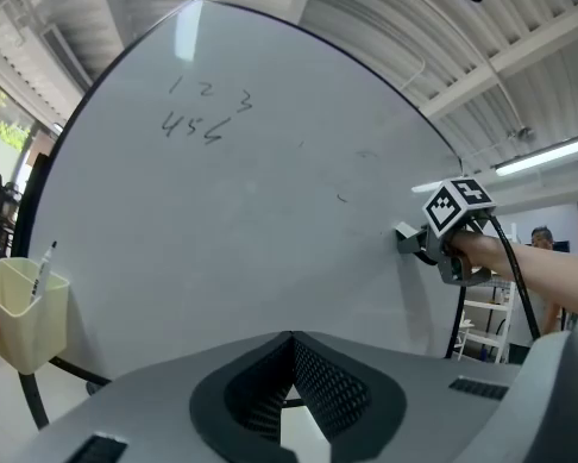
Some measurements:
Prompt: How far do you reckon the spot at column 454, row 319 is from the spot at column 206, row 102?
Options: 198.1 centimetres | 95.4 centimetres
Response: 95.4 centimetres

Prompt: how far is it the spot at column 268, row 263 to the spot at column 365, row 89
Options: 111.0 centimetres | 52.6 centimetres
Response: 52.6 centimetres

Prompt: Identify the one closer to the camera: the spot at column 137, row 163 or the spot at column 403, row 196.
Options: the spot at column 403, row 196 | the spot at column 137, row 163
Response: the spot at column 137, row 163

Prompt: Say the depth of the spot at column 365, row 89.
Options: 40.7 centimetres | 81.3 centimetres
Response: 40.7 centimetres

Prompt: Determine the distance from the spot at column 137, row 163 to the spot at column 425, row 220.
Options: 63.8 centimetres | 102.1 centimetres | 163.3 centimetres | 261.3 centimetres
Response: 63.8 centimetres

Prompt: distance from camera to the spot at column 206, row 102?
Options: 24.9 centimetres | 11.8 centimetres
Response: 24.9 centimetres

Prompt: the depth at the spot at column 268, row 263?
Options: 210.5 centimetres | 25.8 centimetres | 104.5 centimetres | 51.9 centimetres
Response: 25.8 centimetres

